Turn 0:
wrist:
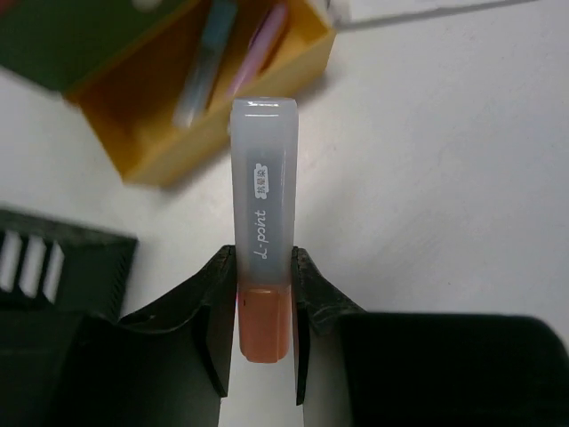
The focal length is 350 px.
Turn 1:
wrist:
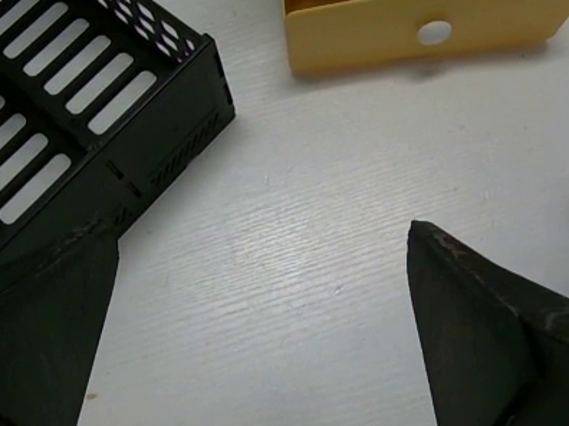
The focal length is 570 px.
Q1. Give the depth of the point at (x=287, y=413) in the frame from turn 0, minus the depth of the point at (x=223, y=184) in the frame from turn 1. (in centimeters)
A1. -7.4 cm

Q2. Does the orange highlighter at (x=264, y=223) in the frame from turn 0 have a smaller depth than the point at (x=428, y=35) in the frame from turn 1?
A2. yes

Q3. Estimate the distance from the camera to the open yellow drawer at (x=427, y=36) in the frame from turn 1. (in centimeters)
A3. about 34.4 cm

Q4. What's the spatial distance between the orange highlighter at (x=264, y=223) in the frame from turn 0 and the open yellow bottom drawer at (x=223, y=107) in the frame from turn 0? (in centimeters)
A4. about 14.5 cm

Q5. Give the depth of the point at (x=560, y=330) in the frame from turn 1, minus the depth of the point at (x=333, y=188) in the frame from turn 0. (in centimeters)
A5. -22.5 cm

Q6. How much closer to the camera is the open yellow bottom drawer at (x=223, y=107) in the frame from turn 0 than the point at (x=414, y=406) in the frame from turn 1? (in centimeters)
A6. 8.3 cm

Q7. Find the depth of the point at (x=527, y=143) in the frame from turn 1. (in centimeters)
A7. about 36.5 cm

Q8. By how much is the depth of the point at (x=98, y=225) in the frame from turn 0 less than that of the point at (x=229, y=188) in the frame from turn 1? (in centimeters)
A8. 5.1 cm

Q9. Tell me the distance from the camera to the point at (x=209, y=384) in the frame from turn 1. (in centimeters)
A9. about 33.5 cm

